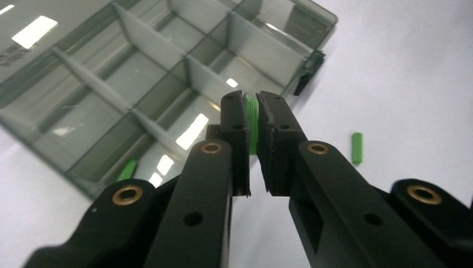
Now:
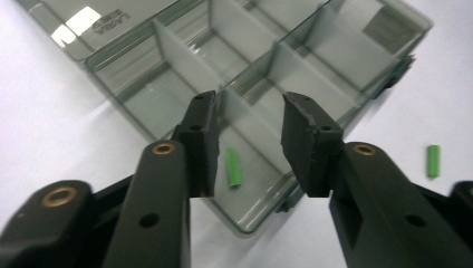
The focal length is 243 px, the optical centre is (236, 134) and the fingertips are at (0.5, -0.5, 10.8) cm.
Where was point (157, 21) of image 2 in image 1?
[59, 50]
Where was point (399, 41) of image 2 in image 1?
[316, 36]
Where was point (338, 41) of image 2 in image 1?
[255, 44]
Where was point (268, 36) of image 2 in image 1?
[176, 51]
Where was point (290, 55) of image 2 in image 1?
[199, 67]
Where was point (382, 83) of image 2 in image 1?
[297, 80]
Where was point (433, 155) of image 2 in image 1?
[356, 142]
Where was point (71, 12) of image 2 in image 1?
out of view
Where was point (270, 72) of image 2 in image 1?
[191, 82]
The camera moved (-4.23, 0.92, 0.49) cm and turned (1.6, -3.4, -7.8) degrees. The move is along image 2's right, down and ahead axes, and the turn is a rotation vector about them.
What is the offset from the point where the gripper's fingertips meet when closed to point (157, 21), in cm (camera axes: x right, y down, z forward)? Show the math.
Same point in image 1: (59, 50)
Lens distortion: small
Corrected for the turn = (59, 50) rotated by (-1.6, 3.4, 7.8) degrees = (94, 39)
Shift in x = 94 − 157 = -63 px
Pixels from centre = 94 − 236 = -142 px
Depth = (focal length × move right − pixels from centre × move ahead) / shift = (243 × (-4.23) − (-142) × 0.49) / (-63) = (-1027.89 − (-69.58)) / (-63) = -958.31 / (-63) = 15.2 cm
Right of the camera = (x − centre x) × depth / focal length = (157 − 236) × 15.2 / 243 = -4.9 cm
Down from the camera = (y − centre y) × depth / focal length = (21 − 134) × 15.2 / 243 = -7.1 cm
From the fingertips = (right, down, depth) − fingertips = (-4.9, -7.1, 15.2) − (0.5, -0.5, 10.8) = (-5.4, -6.6, 4.4) cm
Between the fingers? no
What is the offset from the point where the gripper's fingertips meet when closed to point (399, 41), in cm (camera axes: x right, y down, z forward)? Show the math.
Same point in image 1: (316, 36)
Lens distortion: small
Corrected for the turn = (316, 36) rotated by (-1.6, 3.4, 7.8) degrees = (344, 54)
Shift in x = 344 − 399 = -55 px
Pixels from centre = 344 − 236 = 108 px
Depth = (focal length × move right − pixels from centre × move ahead) / shift = (243 × (-4.23) − 108 × 0.49) / (-55) = (-1027.89 − 52.92) / (-55) = -1080.81 / (-55) = 19.7 cm
Right of the camera ≈ 13.4 cm
Down from the camera ≈ -7.5 cm
From the fingertips = (right, down, depth) − fingertips = (13.4, -7.5, 19.7) − (0.5, -0.5, 10.8) = (12.9, -7.0, 8.9) cm
Between the fingers? no
